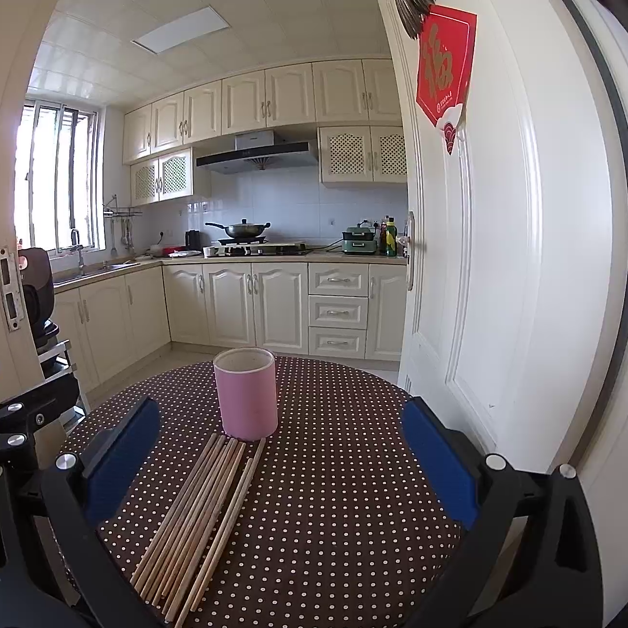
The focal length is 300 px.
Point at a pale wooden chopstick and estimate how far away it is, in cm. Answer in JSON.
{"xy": [193, 472], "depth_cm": 30.2}
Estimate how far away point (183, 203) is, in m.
2.58
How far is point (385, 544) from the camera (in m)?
0.20
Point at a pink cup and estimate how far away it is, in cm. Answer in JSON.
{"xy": [236, 385], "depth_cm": 34.4}
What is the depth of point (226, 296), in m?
2.14
